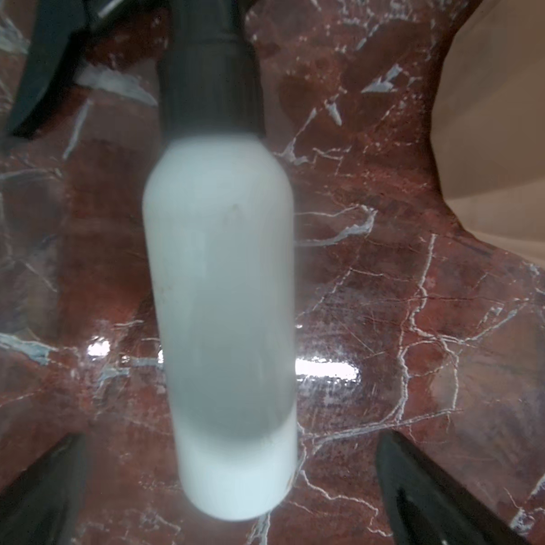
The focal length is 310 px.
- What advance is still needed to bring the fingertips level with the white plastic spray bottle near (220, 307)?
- The along-axis distance from the fingertips to the white plastic spray bottle near (220, 307) works out to 1.0 centimetres.
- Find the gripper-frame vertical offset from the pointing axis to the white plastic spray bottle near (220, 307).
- The TCP, moving up or down in the gripper's own frame to center on the white plastic spray bottle near (220, 307), needs to go 4.1 centimetres up.
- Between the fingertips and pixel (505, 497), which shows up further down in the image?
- Pixel (505, 497) is further down in the image.
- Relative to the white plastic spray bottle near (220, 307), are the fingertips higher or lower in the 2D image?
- The fingertips are lower in the 2D image.
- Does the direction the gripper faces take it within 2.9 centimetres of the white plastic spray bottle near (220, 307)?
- No
